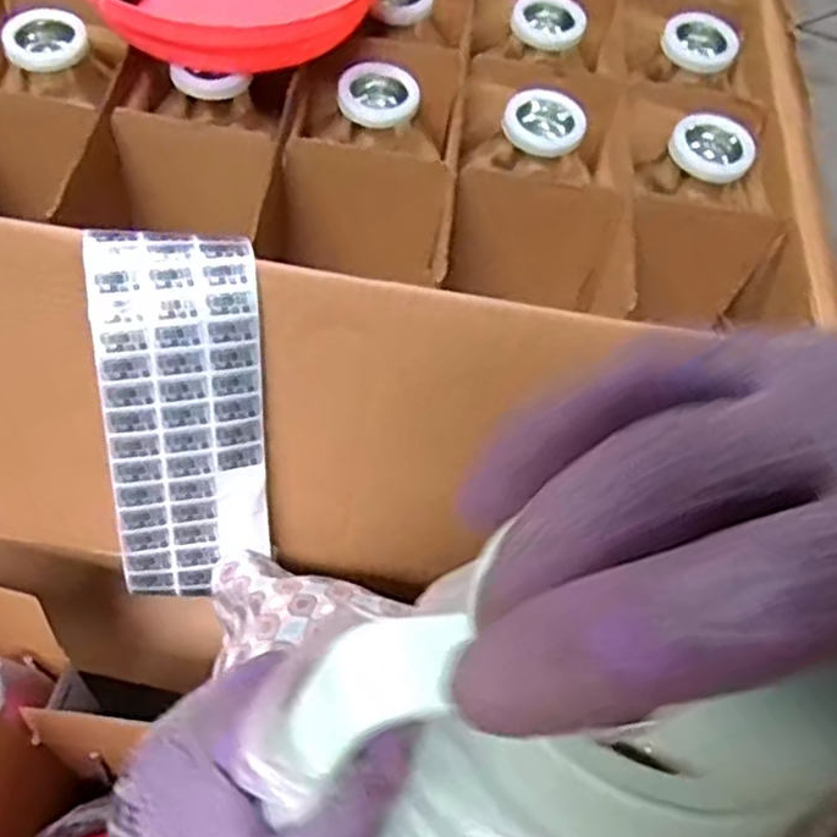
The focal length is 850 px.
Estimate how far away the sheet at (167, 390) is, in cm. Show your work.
Endpoints: (169, 235), (194, 596)
Physical size ≈ 22.9 cm
Size in the image = sqrt((194 - 169)^2 + (596 - 235)^2) = 362 px
Depth = focal length * physical size / size in the image = 850 * 22.9 / 362 = 53.8 cm
